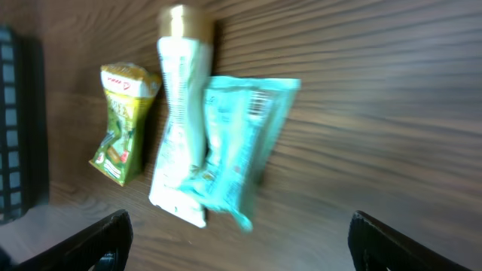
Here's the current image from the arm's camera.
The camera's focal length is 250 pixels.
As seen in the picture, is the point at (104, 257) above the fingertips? no
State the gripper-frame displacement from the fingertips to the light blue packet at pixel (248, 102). right 0.8 cm, up 1.2 cm and forward 12.1 cm
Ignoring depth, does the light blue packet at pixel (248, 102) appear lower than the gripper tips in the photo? no
